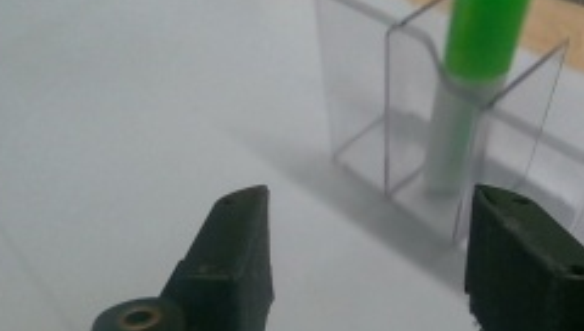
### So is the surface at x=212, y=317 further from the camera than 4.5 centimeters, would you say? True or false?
true

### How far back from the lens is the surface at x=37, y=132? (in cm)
33.2 centimeters

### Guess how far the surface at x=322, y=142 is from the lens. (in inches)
11.6 inches

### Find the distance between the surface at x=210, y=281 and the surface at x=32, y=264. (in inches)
8.8 inches

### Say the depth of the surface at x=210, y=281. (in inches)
2.8 inches

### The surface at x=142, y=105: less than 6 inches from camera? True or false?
false

